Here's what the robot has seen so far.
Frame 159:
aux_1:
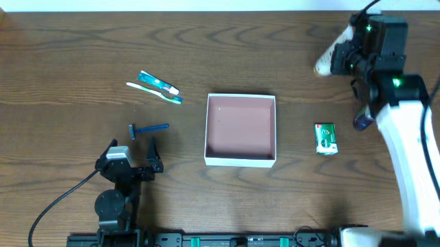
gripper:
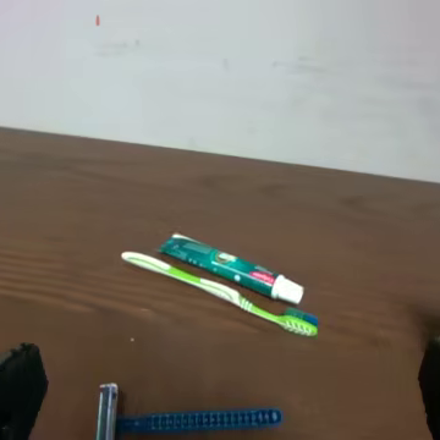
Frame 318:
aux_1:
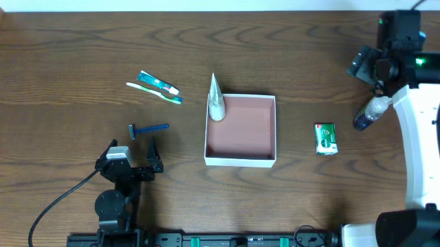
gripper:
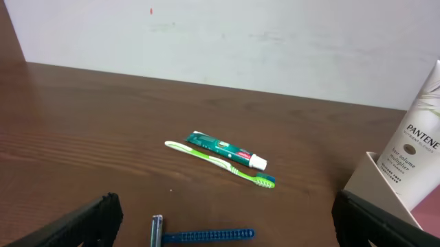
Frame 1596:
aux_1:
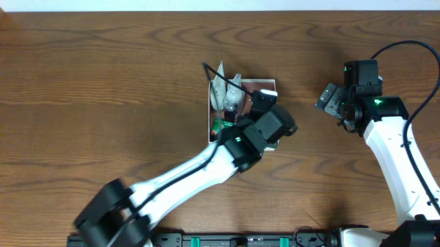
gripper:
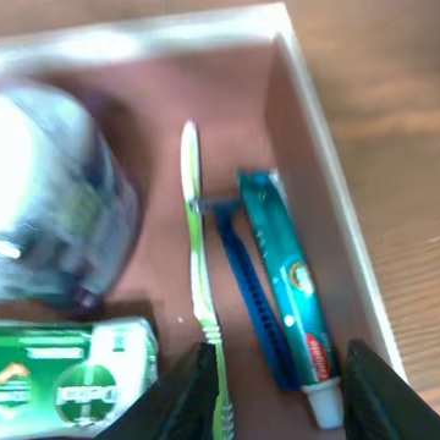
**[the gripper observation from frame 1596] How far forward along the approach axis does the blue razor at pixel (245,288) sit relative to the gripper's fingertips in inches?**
about 4.5 inches

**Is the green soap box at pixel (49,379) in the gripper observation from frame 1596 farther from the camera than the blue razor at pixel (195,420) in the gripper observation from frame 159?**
no

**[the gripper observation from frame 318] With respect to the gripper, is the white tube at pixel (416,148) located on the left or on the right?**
right

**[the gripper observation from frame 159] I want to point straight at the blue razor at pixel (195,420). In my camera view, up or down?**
down

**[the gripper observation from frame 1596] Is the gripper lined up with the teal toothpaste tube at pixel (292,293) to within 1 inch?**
no

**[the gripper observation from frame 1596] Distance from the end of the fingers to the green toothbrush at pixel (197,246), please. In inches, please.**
about 5.6 inches

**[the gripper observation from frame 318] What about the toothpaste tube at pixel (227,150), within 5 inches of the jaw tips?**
no

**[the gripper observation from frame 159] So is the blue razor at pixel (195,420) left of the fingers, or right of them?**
left

